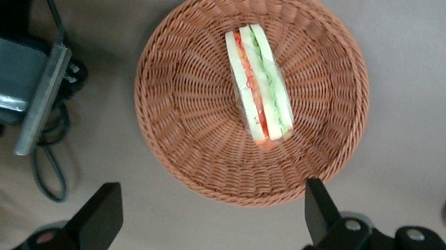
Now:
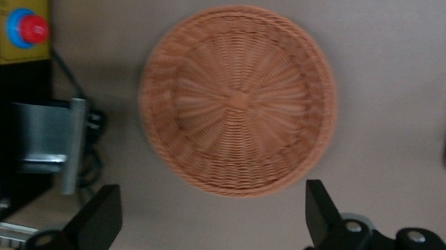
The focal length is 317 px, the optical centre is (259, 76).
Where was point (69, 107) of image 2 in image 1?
[48, 54]
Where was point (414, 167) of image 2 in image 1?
[412, 211]
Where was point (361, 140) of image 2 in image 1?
[368, 171]
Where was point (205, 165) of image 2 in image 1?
[192, 156]
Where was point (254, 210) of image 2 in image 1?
[231, 214]
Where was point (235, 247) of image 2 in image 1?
[199, 245]
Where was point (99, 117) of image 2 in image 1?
[78, 69]
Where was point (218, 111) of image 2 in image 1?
[224, 100]
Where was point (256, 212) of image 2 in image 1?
[233, 216]
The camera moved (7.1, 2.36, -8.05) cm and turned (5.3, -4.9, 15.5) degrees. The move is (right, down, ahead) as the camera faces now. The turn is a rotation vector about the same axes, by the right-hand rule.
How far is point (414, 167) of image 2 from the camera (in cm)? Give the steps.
Match in image 1: (412, 211)
Lens distortion: small
With the camera's turn undone = (412, 211) rotated by (-5.3, 4.9, -15.5) degrees = (492, 200)
Disparity in x = 492 - 414 = 78 px
Pixels from centre = 492 - 259 = 233 px
Depth = (focal length * move right - pixels from centre * move ahead) / disparity = (317 * 7.1 - 233 * (-8.05)) / 78 = (2250.7 - (-1875.65)) / 78 = 4126.35 / 78 = 52.9 cm
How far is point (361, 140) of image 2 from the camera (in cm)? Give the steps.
Match in image 1: (368, 171)
Lens distortion: small
With the camera's turn undone = (368, 171) rotated by (-5.3, 4.9, -15.5) degrees = (430, 169)
Disparity in x = 430 - 361 = 69 px
Pixels from centre = 430 - 259 = 171 px
Depth = (focal length * move right - pixels from centre * move ahead) / disparity = (317 * 7.1 - 171 * (-8.05)) / 69 = (2250.7 - (-1376.55)) / 69 = 3627.25 / 69 = 52.6 cm
